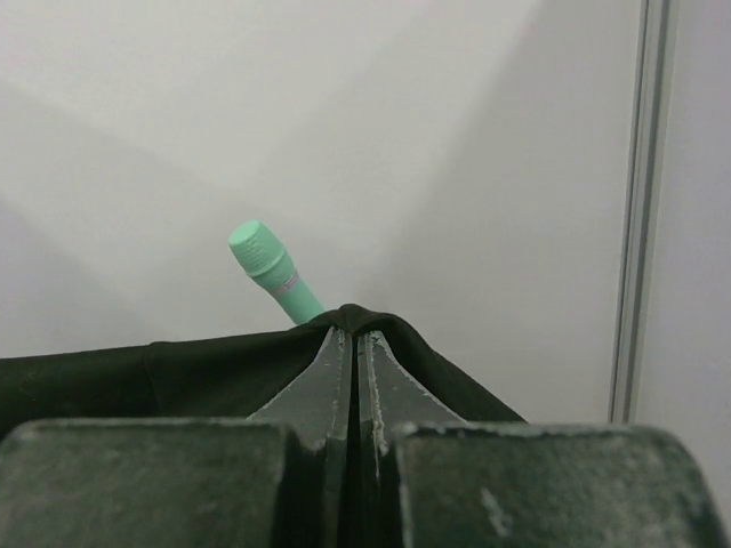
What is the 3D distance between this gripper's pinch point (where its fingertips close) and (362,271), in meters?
0.584

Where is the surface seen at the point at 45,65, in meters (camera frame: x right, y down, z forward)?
(-0.436, -0.284, 0.664)

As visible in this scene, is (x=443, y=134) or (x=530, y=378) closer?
(x=443, y=134)

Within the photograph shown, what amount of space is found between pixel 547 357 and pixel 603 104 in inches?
14.57

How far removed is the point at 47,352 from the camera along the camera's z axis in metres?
0.824

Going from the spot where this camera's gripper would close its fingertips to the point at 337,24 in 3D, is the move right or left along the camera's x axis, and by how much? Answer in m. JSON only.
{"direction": "left", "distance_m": 0.033}

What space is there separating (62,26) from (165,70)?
145 mm

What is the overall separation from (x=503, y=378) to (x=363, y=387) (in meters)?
0.730

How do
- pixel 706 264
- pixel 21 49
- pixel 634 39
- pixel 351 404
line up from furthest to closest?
pixel 21 49, pixel 634 39, pixel 706 264, pixel 351 404

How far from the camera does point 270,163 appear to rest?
0.688 meters

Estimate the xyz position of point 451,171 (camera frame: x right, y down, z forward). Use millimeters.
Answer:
(117, -139, 673)

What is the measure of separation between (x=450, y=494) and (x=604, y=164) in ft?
2.347

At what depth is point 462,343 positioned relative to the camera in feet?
2.497

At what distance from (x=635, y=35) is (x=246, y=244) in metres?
0.533

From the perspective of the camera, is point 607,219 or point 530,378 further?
point 530,378

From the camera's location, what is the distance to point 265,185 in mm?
699

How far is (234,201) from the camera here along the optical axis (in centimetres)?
71.1

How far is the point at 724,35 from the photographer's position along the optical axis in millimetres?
490

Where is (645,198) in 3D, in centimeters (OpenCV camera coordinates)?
(36.6, -9.9, 64.4)

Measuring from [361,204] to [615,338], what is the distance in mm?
429

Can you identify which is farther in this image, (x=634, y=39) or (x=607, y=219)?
(x=607, y=219)

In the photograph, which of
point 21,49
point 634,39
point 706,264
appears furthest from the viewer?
point 21,49

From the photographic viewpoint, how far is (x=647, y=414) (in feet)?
2.242

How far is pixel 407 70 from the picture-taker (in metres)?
0.634

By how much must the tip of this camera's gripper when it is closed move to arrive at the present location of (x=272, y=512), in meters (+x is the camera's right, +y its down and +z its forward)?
(-0.003, -0.001, -0.117)

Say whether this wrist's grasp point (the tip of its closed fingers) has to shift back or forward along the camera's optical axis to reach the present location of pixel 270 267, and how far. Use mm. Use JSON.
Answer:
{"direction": "forward", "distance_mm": 315}

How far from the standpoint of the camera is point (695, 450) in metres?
0.567
